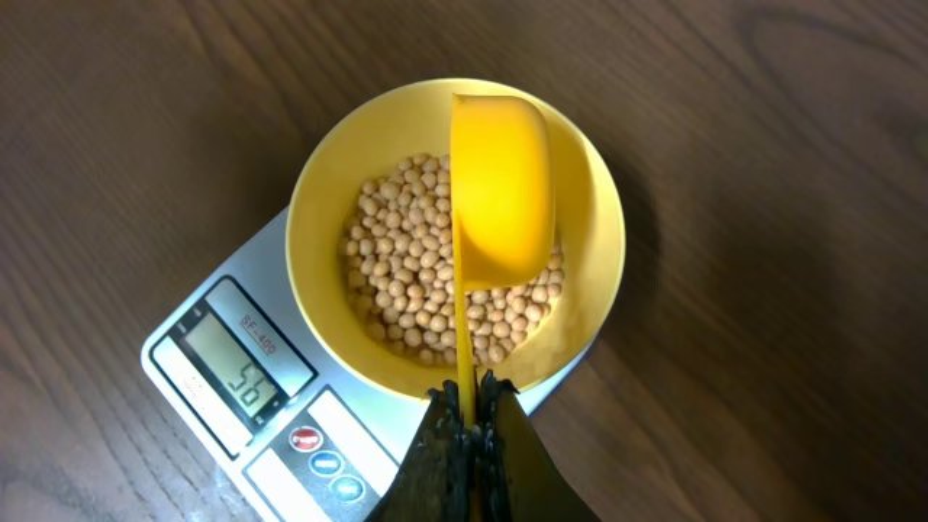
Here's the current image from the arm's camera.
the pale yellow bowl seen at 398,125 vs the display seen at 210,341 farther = display
